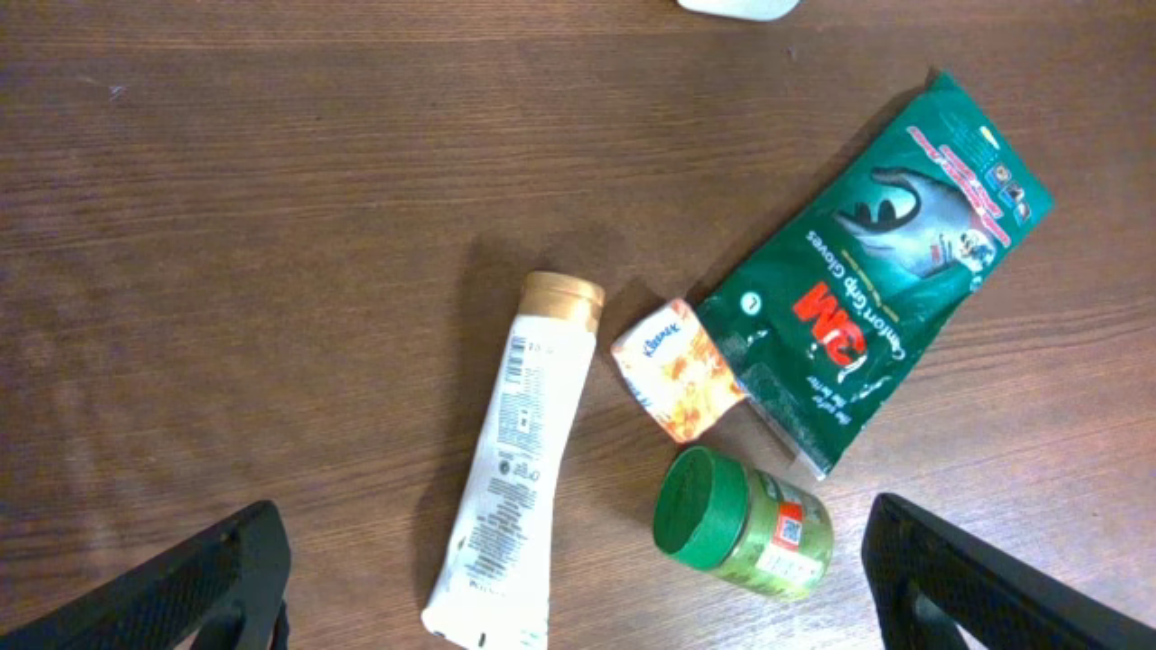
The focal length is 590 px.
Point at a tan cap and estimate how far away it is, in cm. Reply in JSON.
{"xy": [560, 297], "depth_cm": 32.2}
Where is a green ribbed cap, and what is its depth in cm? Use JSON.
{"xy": [699, 511], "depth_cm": 31.7}
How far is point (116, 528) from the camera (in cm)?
30.0
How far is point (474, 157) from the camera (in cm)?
36.3
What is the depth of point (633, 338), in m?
0.36
